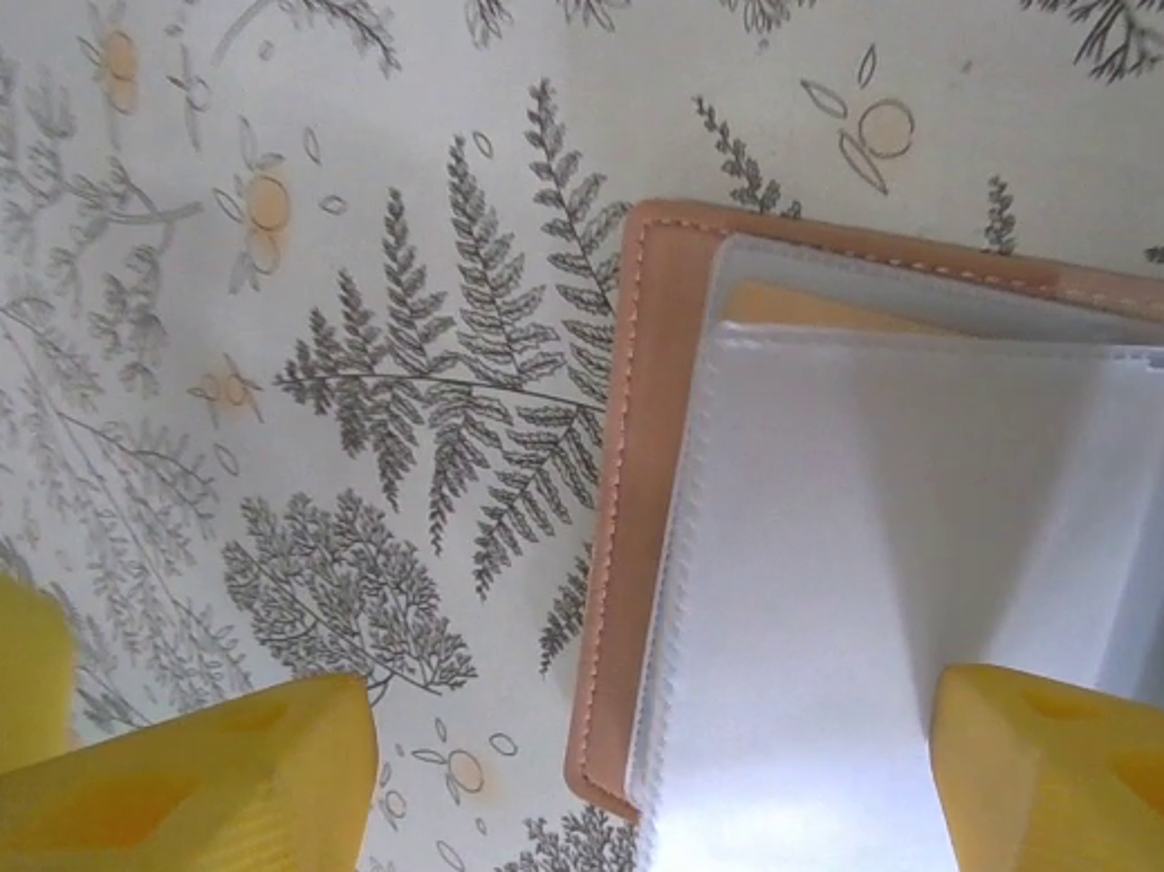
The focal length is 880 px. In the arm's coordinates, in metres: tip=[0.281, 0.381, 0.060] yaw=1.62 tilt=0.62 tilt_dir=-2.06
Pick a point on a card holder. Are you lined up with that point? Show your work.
Card holder: pixel (606, 514)
Where the gripper would land if lowered straight down: (753, 627)
Error right in the picture: about -0.033 m
Error up in the picture: about 0.007 m
Picture right, in the arm's axes = (cos(yaw), sin(yaw)) = (cos(1.62), sin(1.62)) = (-0.049, 0.999)
Picture up, in the arm's axes = (-sin(yaw), cos(yaw)) = (-0.999, -0.049)
Move = error right * picture right + error up * picture up = -0.033 * (-0.049, 0.999) + 0.007 * (-0.999, -0.049) = (-0.005, -0.033) m
Goal = tip + move = (0.281, 0.381) + (-0.005, -0.033) = (0.276, 0.348) m
Distance to move = sqrt((-0.005)^2 + (-0.033)^2) = 0.033 m
Lined up (within 0.02 m)? 0.033 >= 0.02, so no
